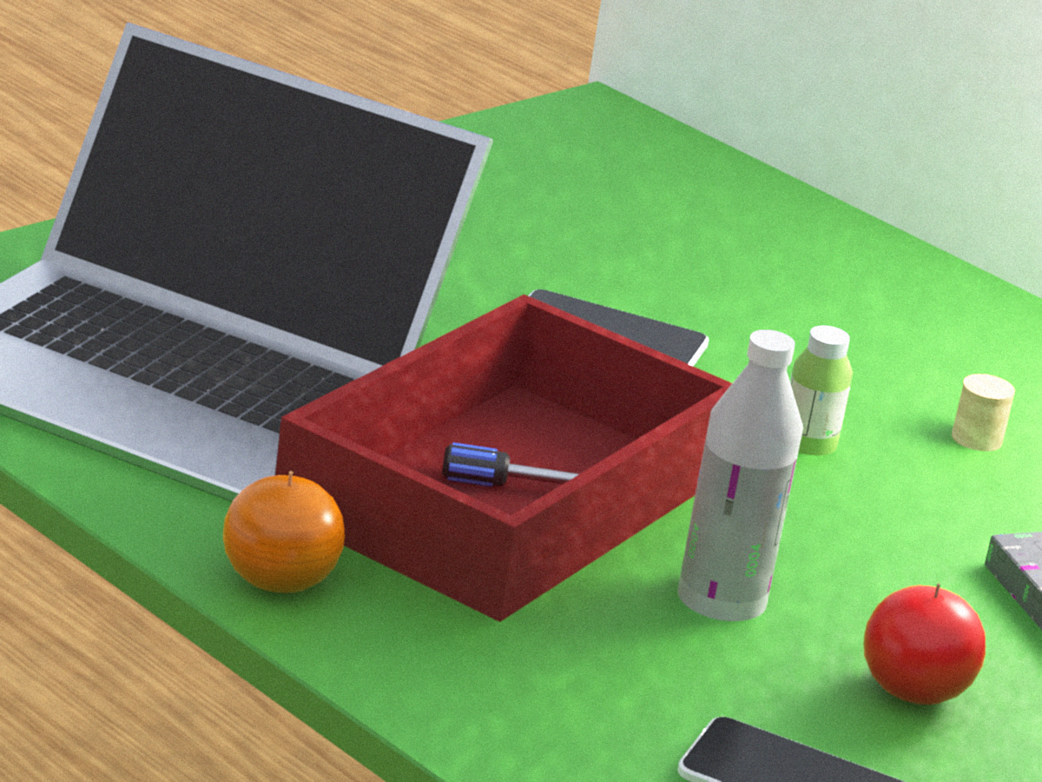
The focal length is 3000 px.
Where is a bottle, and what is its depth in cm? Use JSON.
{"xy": [743, 487], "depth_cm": 202.6}
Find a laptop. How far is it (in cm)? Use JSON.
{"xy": [227, 260], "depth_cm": 234.9}
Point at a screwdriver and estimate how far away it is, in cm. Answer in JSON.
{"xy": [491, 467], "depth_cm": 217.5}
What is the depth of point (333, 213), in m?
2.33
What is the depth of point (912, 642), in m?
1.97
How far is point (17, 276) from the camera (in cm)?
236.6
